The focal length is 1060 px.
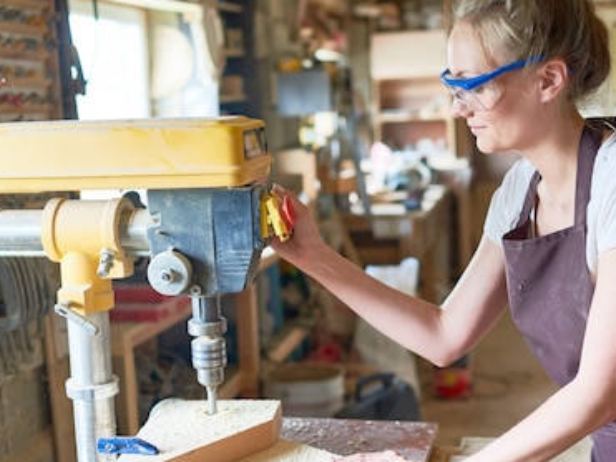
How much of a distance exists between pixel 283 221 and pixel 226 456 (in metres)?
0.33

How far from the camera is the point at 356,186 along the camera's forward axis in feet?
21.0

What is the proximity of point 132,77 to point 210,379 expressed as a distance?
9.34ft

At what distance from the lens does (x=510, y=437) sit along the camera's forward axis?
52.9 inches

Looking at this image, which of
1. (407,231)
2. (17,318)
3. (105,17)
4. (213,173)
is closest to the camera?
(213,173)

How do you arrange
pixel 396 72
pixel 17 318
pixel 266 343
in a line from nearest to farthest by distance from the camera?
pixel 17 318, pixel 266 343, pixel 396 72

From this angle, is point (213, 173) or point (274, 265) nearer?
point (213, 173)

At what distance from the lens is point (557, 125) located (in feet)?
5.04

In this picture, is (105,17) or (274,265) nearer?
(105,17)

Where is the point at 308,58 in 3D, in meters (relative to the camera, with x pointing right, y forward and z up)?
(0.00, 5.66, 0.91)

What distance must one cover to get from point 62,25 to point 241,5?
2.28 meters

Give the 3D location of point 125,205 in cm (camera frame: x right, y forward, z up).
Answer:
(-23, 138, 3)

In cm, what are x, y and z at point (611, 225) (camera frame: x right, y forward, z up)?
(40, 139, 1)

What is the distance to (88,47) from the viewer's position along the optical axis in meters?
3.57

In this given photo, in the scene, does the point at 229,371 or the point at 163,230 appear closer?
the point at 163,230

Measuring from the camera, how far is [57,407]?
8.73ft

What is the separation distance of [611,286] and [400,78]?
22.6 feet

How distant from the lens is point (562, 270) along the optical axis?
1.56m

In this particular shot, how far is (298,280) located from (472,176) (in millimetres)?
3535

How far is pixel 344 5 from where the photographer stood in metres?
7.59

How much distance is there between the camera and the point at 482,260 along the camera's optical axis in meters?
1.75

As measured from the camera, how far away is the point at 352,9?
788cm

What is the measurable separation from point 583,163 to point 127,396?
1.74 meters
